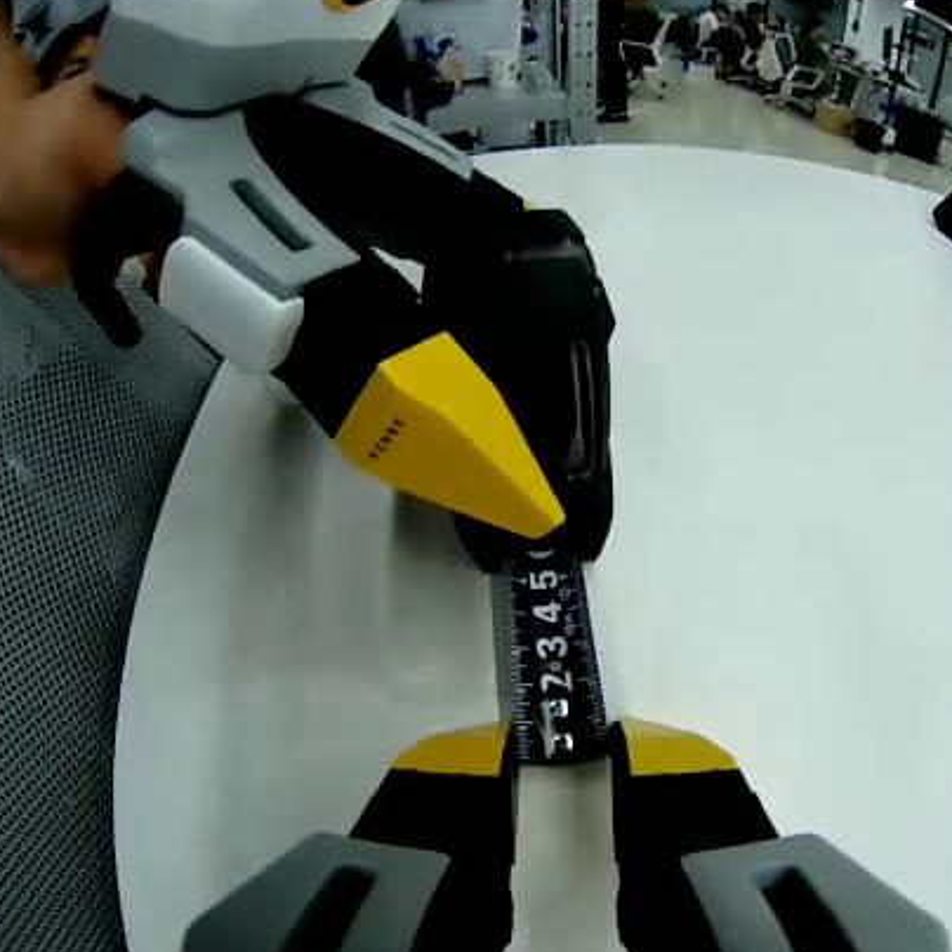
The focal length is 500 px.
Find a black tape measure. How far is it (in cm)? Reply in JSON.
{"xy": [543, 623], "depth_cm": 12.9}
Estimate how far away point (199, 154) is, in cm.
6.5
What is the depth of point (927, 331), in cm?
21.9
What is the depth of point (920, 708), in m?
0.114
